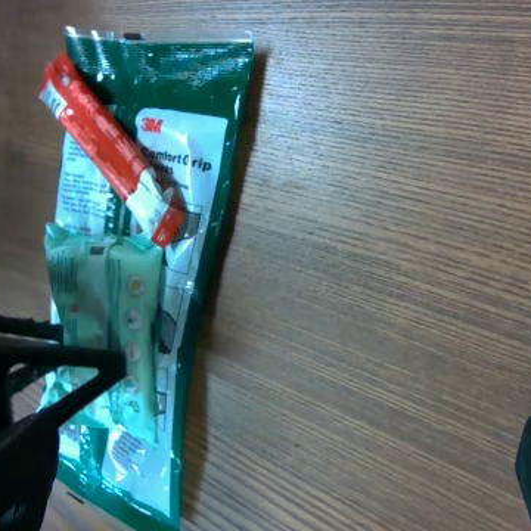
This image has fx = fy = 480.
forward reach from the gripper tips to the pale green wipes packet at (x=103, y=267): 17 cm
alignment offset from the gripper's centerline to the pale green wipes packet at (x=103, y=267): Left 10 cm, down 4 cm
